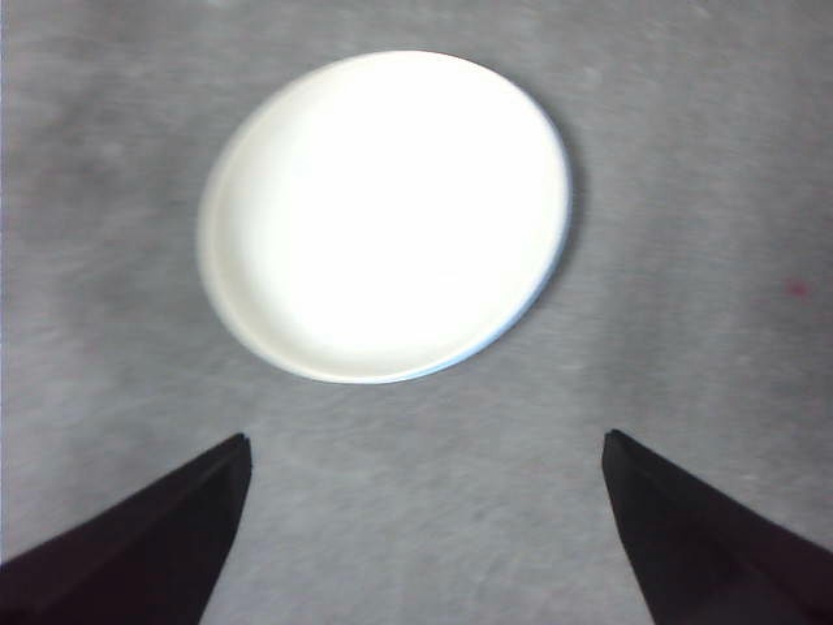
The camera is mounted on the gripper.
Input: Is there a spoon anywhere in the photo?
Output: No, there isn't.
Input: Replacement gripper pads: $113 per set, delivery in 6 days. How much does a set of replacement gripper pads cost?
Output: A set of replacement gripper pads costs $113.
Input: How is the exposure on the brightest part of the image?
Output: It is overexposed, with the brightest area washed out to pure white.
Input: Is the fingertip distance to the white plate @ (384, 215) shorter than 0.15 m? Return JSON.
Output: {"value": false}
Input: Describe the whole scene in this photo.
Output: A round, shallow white dish sits on a mottled grey surface, seen from above. Two dark gripper fingers reach in from the bottom corners, and a small reddish spot shows on the surface at the right.
